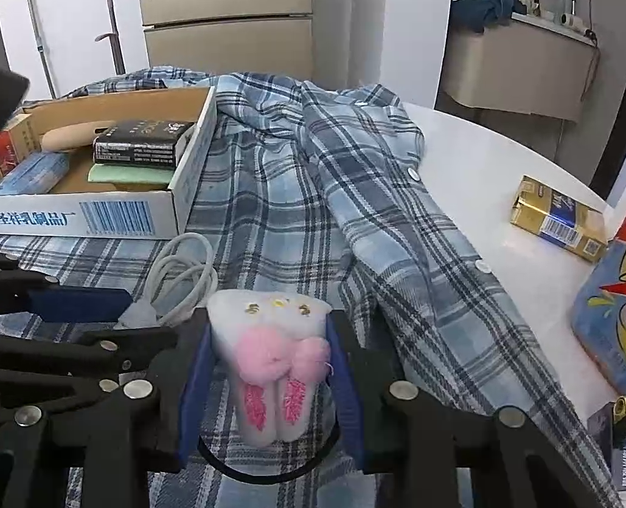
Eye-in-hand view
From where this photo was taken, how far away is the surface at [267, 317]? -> About 110 millimetres from the camera.
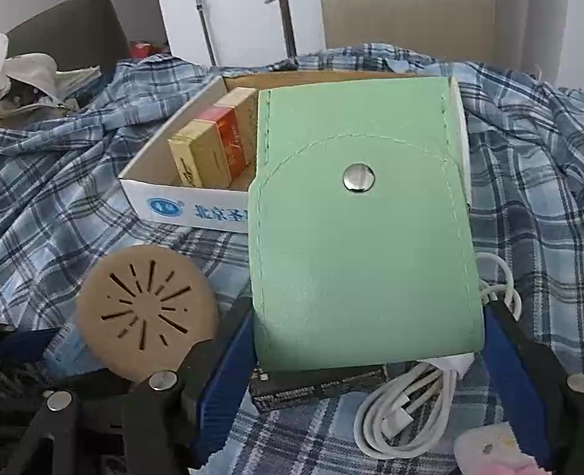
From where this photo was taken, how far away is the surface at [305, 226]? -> About 118 millimetres from the camera.
